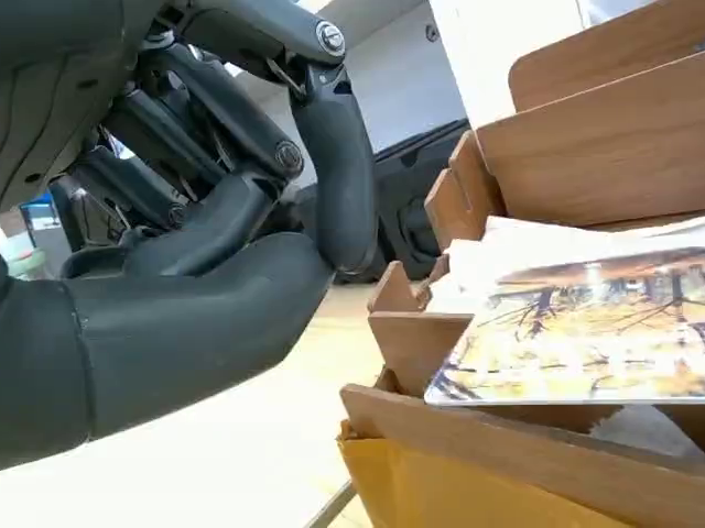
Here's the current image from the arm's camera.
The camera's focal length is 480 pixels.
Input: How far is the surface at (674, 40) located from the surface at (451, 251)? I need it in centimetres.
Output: Roughly 10.4 centimetres.
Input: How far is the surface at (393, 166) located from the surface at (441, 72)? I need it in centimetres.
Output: Roughly 20.3 centimetres.
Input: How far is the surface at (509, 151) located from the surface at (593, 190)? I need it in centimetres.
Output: Roughly 3.4 centimetres.
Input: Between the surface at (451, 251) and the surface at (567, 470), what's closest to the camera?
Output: The surface at (567, 470).
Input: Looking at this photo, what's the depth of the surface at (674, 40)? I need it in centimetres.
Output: Roughly 17.1 centimetres.
